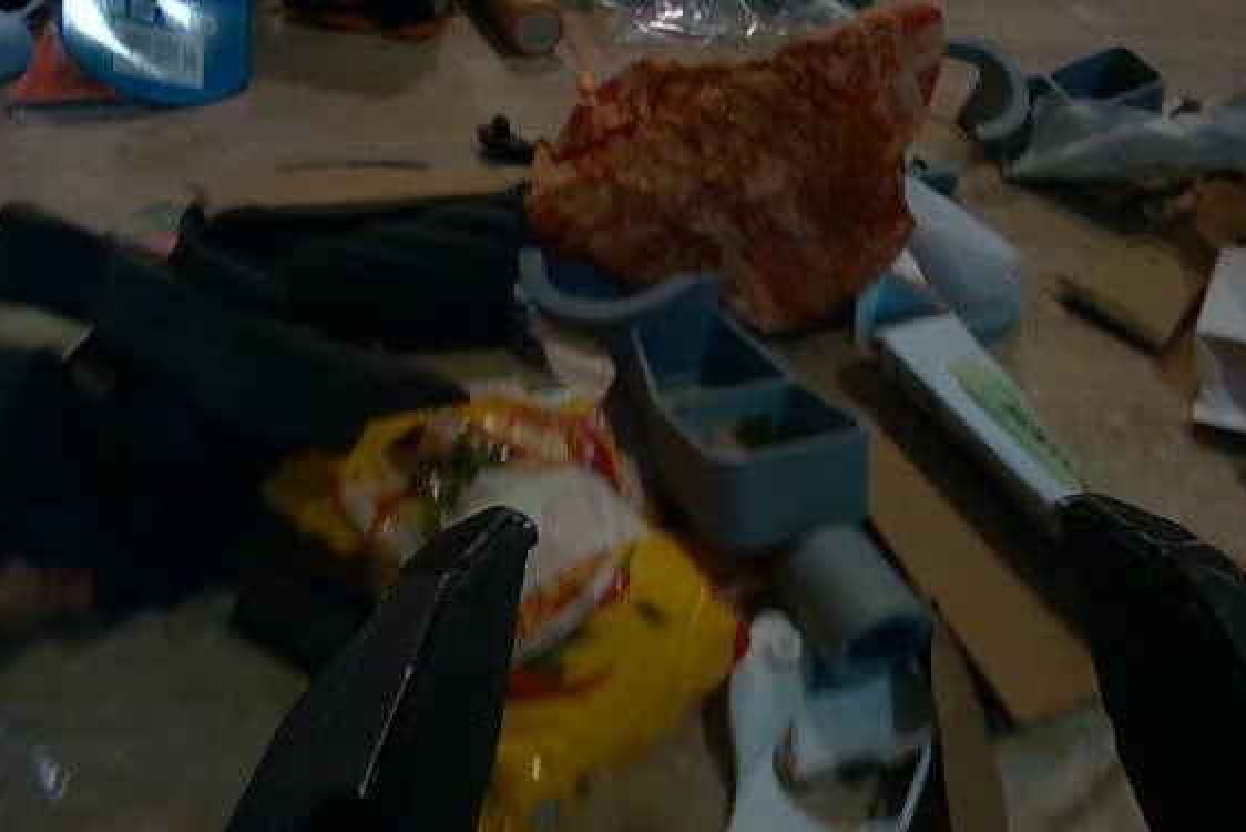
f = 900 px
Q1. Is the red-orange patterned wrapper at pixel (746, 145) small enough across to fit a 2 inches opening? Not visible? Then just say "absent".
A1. no

